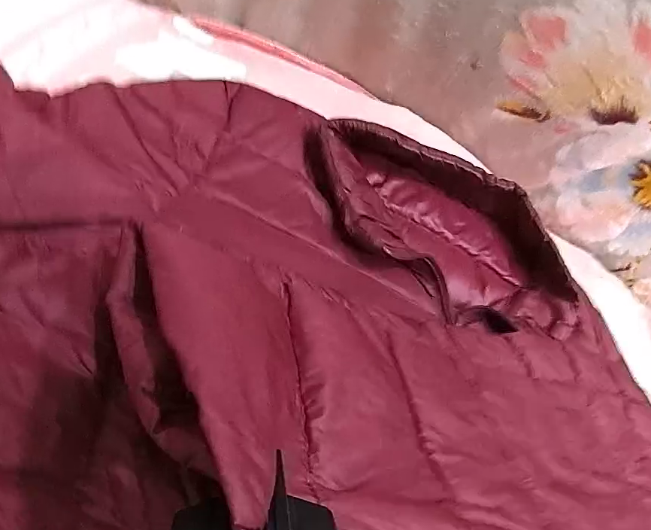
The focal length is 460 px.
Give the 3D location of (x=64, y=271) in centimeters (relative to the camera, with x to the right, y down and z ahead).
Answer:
(-10.1, -0.1, 16.2)

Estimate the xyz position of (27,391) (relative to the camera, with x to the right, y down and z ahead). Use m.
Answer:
(-0.097, 0.038, 0.126)

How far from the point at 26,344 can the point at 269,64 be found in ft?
1.144

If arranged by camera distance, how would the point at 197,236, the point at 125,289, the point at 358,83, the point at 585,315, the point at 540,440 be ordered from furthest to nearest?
the point at 358,83 → the point at 585,315 → the point at 540,440 → the point at 197,236 → the point at 125,289

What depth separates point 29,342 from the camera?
137 millimetres

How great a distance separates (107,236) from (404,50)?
0.337 meters

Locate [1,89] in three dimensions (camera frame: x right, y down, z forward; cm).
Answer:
(-15.7, -9.9, 18.4)

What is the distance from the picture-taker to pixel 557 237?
0.544 meters

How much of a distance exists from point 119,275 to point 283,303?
3.11 inches

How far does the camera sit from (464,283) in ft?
1.049

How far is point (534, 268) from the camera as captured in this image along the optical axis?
1.182 ft

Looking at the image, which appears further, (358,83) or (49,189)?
(358,83)

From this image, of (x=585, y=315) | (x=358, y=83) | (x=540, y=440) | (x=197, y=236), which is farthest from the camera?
(x=358, y=83)

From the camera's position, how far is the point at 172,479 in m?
0.135

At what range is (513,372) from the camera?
28.3 centimetres

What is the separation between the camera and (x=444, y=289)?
0.298m

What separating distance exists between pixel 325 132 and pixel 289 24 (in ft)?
0.608

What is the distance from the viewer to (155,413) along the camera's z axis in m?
0.132

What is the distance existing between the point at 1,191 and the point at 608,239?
2.047 ft

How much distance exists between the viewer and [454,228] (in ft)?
1.147

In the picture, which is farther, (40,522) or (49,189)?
(49,189)

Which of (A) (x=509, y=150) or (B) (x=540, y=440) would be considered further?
(A) (x=509, y=150)

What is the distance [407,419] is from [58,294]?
0.160m
